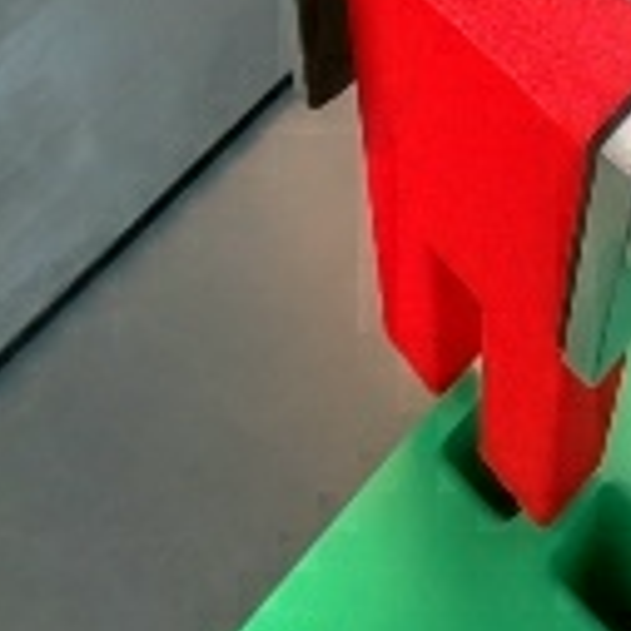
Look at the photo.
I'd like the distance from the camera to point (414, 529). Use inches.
8.0in
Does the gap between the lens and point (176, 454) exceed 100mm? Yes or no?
yes
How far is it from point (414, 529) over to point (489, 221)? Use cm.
8.4cm
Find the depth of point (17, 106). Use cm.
35.6cm
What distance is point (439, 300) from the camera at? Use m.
0.181m
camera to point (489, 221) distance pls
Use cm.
14.0cm
